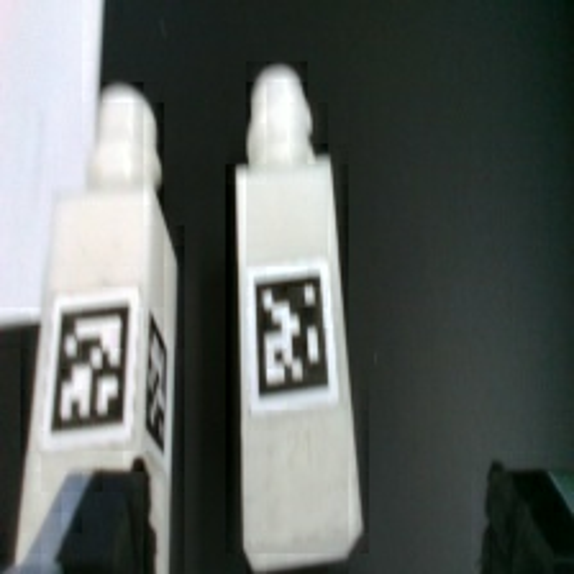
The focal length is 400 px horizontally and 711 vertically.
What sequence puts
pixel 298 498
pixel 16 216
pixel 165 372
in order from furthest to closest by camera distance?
pixel 16 216
pixel 165 372
pixel 298 498

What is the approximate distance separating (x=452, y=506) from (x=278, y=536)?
0.066m

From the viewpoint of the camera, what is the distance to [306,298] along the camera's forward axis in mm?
116

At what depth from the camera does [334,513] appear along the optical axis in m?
0.103

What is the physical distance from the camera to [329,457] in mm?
106

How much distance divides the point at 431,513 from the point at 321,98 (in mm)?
100

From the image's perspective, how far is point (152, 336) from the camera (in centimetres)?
12.0

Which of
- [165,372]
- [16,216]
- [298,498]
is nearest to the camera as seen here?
[298,498]

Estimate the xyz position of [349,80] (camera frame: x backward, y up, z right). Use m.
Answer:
(-0.174, 0.049, 0.025)

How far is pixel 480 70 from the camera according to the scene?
17.7 cm

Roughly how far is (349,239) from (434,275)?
0.107 ft

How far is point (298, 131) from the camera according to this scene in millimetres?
139

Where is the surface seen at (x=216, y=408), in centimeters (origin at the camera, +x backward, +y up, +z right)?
(-14.0, -2.5, -2.6)

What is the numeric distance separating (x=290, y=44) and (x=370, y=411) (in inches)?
3.75

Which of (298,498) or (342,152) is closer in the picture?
(298,498)

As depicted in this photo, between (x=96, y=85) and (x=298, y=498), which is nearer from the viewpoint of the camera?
(x=298, y=498)

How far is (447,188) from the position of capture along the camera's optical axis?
163 mm

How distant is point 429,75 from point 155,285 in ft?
0.409

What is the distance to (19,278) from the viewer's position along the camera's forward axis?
148 mm

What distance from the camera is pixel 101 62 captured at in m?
0.172

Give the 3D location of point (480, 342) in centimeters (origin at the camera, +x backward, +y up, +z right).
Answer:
(-14.8, -1.2, 6.9)

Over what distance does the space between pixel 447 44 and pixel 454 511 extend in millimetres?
112
